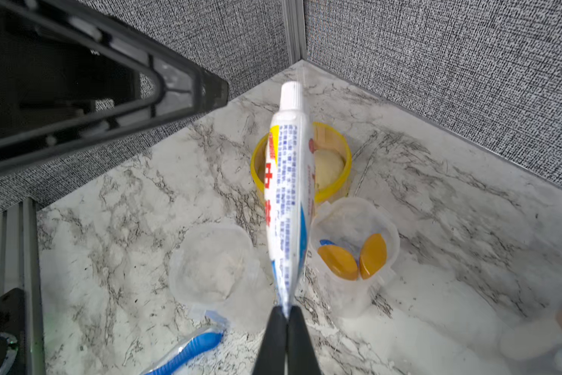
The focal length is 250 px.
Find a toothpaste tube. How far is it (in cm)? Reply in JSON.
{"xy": [290, 148], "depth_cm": 10.3}
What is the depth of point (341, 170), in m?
0.39
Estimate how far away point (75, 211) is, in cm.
50.5
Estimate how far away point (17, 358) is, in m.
0.34
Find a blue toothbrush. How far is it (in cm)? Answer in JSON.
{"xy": [204, 339], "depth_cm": 31.5}
